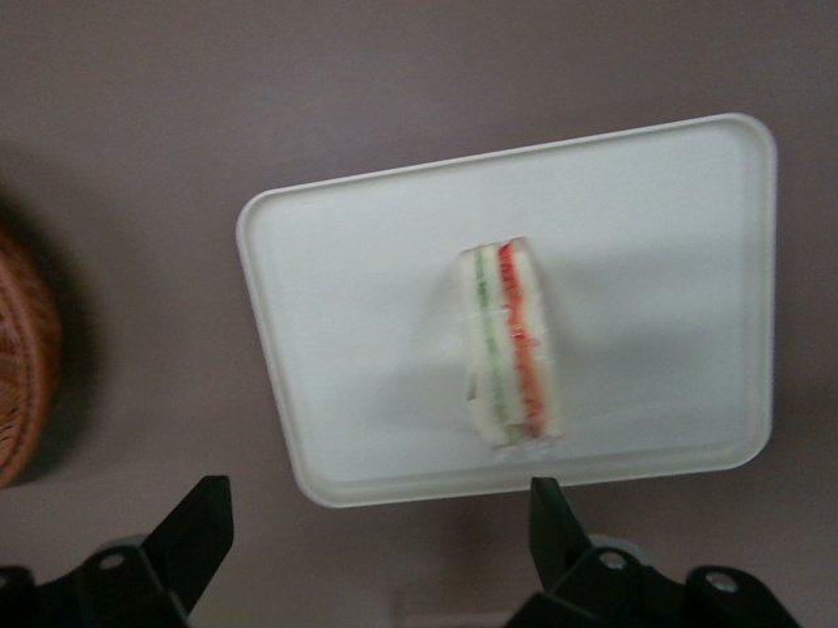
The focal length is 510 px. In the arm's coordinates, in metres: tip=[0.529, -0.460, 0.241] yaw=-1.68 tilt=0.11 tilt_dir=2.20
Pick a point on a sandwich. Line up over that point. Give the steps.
Sandwich: at (511, 343)
Spot straight below the gripper: (429, 315)
Error right in the image ~ 0.057 m
Error up in the image ~ -0.004 m
Image right, in the arm's axes = (cos(yaw), sin(yaw)) = (cos(-1.68), sin(-1.68)) = (-0.109, -0.994)
Image up, in the arm's axes = (-sin(yaw), cos(yaw)) = (0.994, -0.109)
Move = error right * image right + error up * image up = 0.057 * (-0.109, -0.994) + (-0.004) * (0.994, -0.109) = (-0.010, -0.056) m
New position = tip + move = (0.529, -0.460) + (-0.010, -0.056) = (0.519, -0.516) m
Distance to move = sqrt((-0.010)**2 + (-0.056)**2) = 0.057 m
Lined up before moving (within 0.02 m)? 0.057 >= 0.02, so no
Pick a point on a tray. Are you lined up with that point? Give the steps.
Tray: at (352, 300)
Spot straight below the gripper: (429, 315)
Error right in the image ~ -0.059 m
Error up in the image ~ 0.013 m
Image right, in the arm's axes = (cos(yaw), sin(yaw)) = (cos(-1.68), sin(-1.68)) = (-0.109, -0.994)
Image up, in the arm's axes = (-sin(yaw), cos(yaw)) = (0.994, -0.109)
Move = error right * image right + error up * image up = -0.059 * (-0.109, -0.994) + 0.013 * (0.994, -0.109) = (0.019, 0.057) m
New position = tip + move = (0.529, -0.460) + (0.019, 0.057) = (0.548, -0.403) m
Distance to move = sqrt(0.019**2 + 0.057**2) = 0.060 m
Lined up (within 0.02 m)? 0.060 >= 0.02, so no
